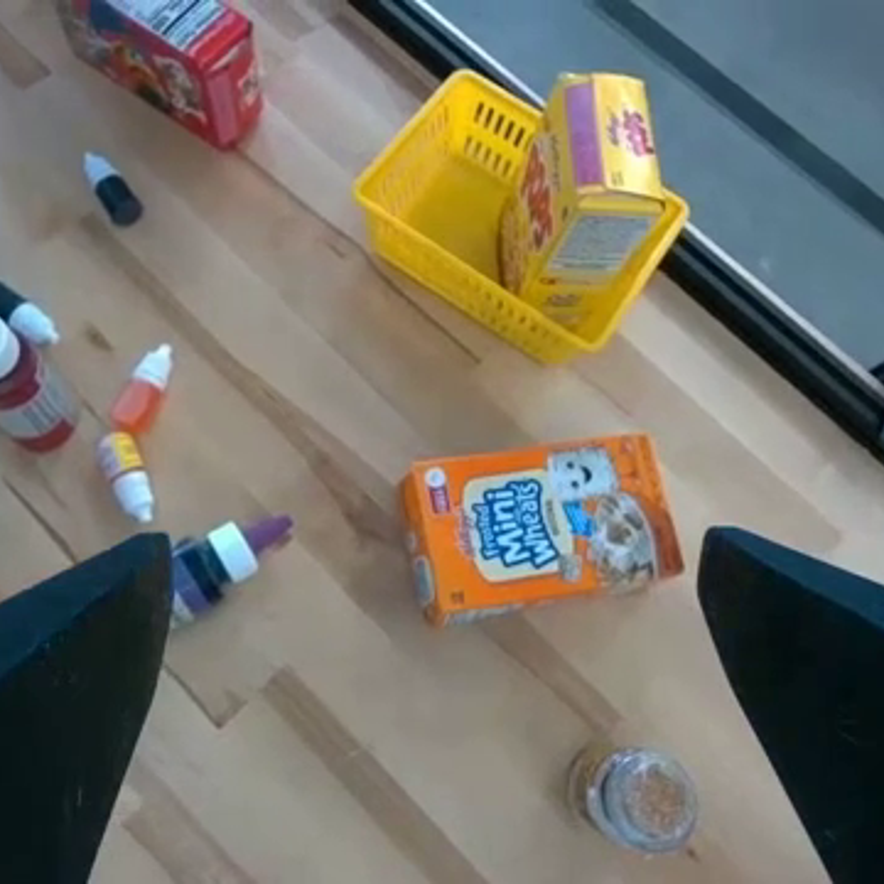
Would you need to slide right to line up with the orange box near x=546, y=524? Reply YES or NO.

YES

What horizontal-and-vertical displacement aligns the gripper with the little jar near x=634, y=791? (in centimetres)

9.3 centimetres to the right, 19.7 centimetres down

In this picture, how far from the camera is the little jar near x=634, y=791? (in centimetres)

32.7 centimetres

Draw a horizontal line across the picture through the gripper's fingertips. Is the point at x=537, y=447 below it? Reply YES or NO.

NO

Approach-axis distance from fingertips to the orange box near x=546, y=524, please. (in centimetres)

24.3 centimetres

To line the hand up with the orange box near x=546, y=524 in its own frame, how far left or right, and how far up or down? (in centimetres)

6.6 centimetres to the right, 11.7 centimetres down

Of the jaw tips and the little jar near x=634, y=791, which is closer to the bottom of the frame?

the little jar near x=634, y=791

